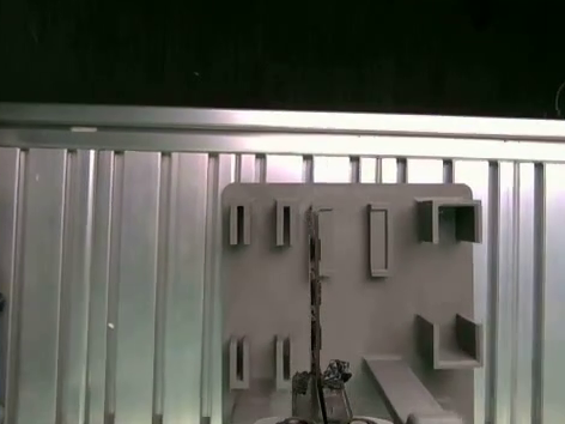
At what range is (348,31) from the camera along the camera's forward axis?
1.16 meters

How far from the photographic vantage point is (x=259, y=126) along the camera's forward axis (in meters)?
0.39

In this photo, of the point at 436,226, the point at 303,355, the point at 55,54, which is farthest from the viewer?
the point at 55,54

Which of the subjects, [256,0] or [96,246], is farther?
[256,0]

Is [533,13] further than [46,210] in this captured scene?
Yes

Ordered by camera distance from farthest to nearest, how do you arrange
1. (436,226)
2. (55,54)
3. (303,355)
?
(55,54) → (303,355) → (436,226)

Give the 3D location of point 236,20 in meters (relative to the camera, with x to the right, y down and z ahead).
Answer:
(-0.114, -0.474, 1.160)

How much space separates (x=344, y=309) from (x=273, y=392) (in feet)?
0.29

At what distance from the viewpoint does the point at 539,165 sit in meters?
0.40

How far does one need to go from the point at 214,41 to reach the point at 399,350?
97.0 centimetres

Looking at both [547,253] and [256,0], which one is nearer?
[547,253]

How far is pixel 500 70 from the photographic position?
1.17 metres

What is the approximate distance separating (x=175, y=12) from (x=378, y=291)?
3.311 ft

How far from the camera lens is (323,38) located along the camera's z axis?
116.3cm

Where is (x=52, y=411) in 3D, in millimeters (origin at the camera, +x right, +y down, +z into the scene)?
(-189, 164, 395)

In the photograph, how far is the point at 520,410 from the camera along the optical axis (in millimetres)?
401

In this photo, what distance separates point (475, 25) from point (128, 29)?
86.8 cm

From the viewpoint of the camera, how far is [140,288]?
1.293ft

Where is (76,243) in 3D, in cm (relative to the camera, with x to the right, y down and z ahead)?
(-17.0, 2.6, 39.3)

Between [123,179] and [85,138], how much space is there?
0.05 m

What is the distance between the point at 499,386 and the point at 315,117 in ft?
0.90

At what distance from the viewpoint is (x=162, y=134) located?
394 millimetres

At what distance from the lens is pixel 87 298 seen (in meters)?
0.39
